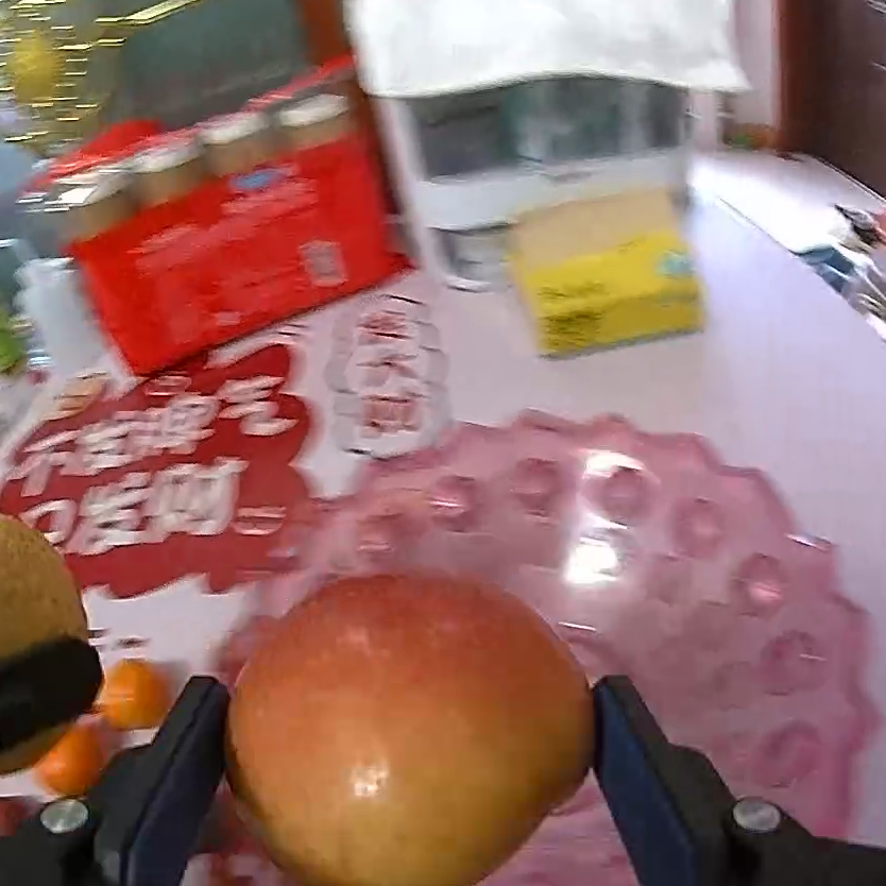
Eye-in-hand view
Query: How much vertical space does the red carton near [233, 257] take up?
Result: Around 5.4 inches
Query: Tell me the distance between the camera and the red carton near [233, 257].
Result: Around 20.6 inches
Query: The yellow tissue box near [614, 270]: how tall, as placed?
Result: Around 3.3 inches
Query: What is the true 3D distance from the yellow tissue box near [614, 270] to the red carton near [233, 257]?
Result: Around 12.6 inches
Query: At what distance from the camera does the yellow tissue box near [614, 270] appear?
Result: Around 17.1 inches
